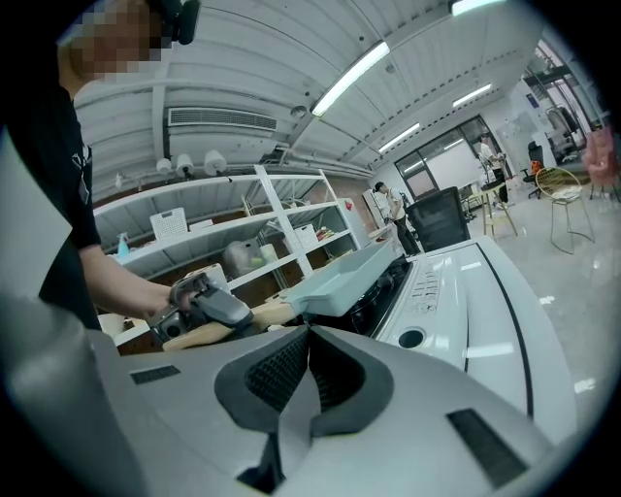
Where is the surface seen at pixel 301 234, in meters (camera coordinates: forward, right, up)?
(1.451, -0.088, 0.163)

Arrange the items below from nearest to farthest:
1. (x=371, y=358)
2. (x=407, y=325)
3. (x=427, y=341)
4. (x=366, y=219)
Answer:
(x=371, y=358) < (x=427, y=341) < (x=407, y=325) < (x=366, y=219)

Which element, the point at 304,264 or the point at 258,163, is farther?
the point at 258,163

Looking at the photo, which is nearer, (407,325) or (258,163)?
(407,325)

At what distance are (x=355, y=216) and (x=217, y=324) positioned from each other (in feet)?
7.670

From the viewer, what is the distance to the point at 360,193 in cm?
423.0

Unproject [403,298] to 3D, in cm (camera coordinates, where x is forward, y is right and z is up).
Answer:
(17.6, 12.7, -6.5)

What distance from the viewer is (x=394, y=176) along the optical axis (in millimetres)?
4191

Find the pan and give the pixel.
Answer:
[344, 280]

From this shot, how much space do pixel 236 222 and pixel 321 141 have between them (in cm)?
262.8

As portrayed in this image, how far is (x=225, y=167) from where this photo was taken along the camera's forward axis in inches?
46.25

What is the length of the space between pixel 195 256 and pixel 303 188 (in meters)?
1.611

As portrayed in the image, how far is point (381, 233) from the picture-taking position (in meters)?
2.850

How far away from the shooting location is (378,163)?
171.49 inches

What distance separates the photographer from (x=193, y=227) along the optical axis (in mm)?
839

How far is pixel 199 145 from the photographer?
3.864 feet

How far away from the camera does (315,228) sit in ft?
7.424

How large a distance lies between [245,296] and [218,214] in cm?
97.4
